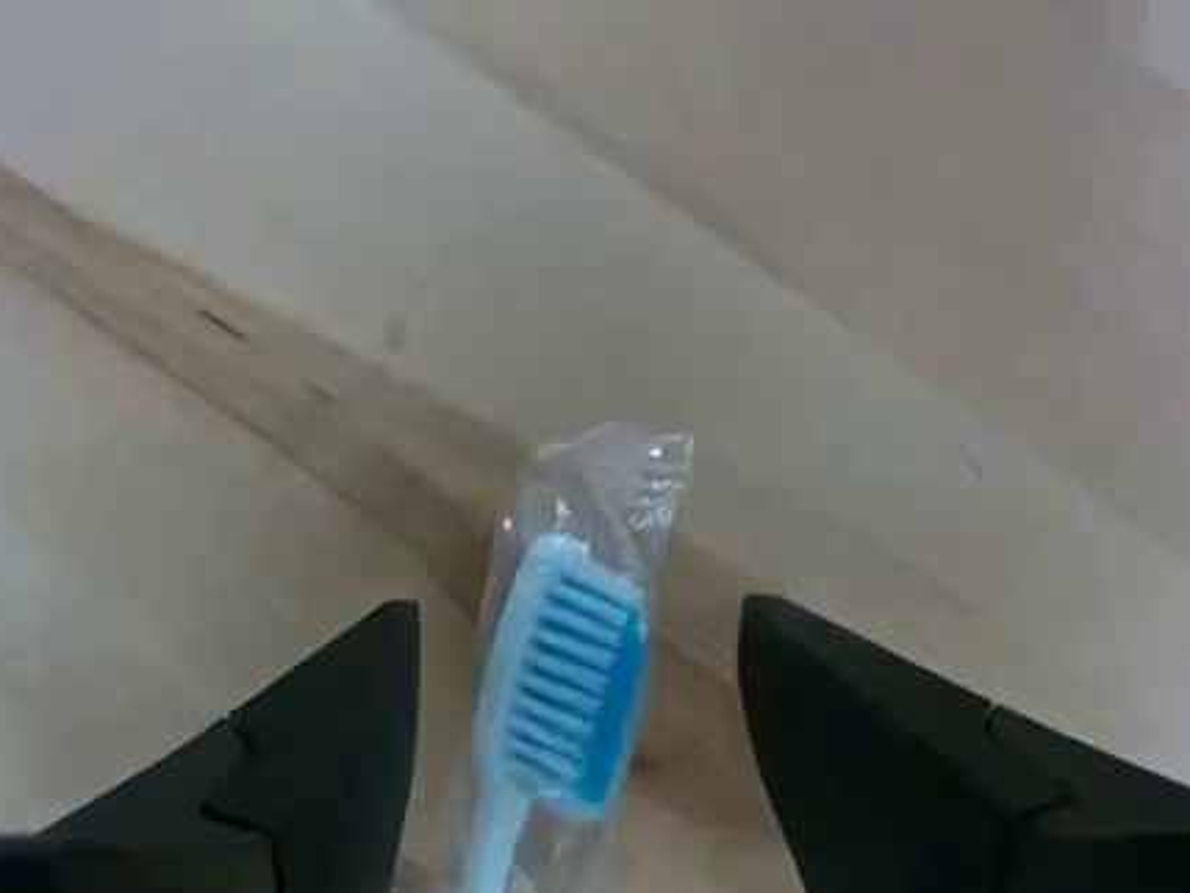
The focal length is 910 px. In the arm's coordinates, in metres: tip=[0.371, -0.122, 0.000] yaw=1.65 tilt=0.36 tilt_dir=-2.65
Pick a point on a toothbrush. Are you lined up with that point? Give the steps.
Toothbrush: pixel (556, 716)
Where the gripper would land: (599, 644)
Error right in the image ~ -0.006 m
Error up in the image ~ -0.009 m
Image right, in the arm's axes = (cos(yaw), sin(yaw)) = (cos(1.65), sin(1.65)) = (-0.079, 0.997)
Image up, in the arm's axes = (-sin(yaw), cos(yaw)) = (-0.997, -0.079)
Move = error right * image right + error up * image up = -0.006 * (-0.079, 0.997) + (-0.009) * (-0.997, -0.079) = (0.009, -0.005) m
Goal = tip + move = (0.371, -0.122) + (0.009, -0.005) = (0.380, -0.127) m
Length of the move = sqrt(0.009**2 + (-0.005)**2) = 0.010 m
Lined up (within 0.02 m)? 0.010 < 0.02, so yes
